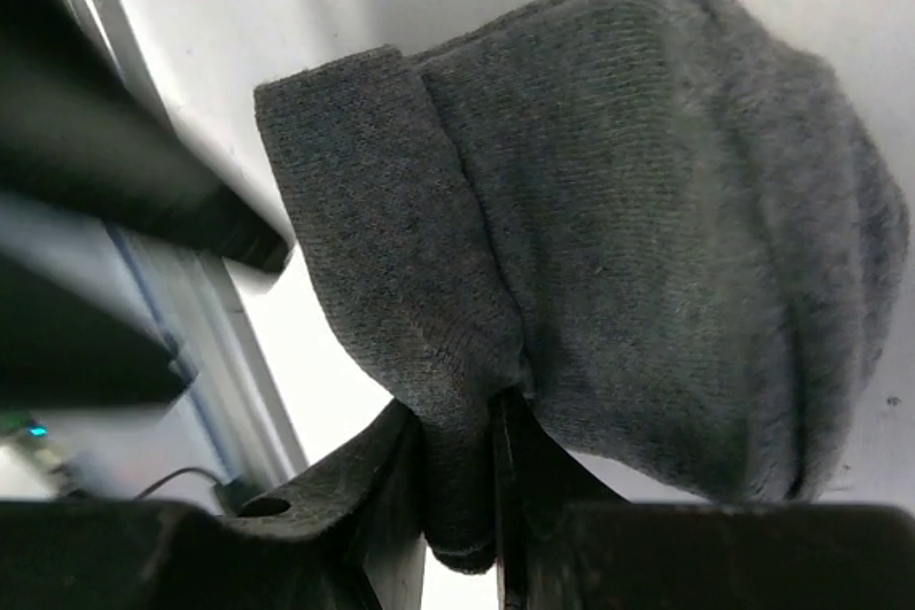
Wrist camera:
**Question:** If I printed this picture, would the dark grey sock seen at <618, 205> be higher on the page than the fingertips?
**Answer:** yes

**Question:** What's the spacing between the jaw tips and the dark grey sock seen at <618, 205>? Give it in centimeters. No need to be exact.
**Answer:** 6 cm

